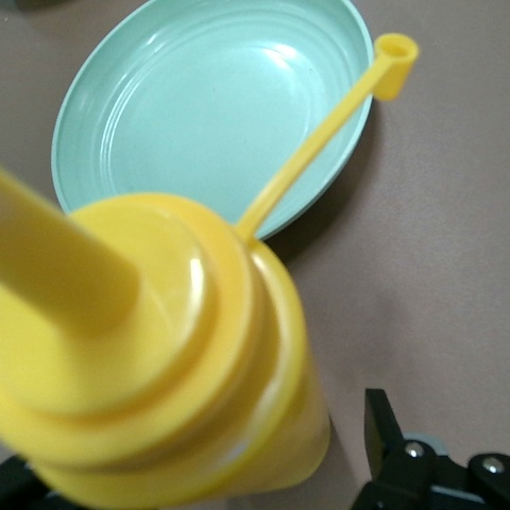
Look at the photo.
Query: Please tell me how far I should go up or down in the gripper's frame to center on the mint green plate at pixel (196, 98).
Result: 149 millimeters up.
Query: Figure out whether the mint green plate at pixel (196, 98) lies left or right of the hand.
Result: Left.
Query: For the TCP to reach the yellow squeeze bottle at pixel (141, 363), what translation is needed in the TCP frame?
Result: 14 millimeters to the left, then 56 millimeters up, then 98 millimeters back.
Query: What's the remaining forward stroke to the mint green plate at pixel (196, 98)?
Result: Approx. 117 millimeters.
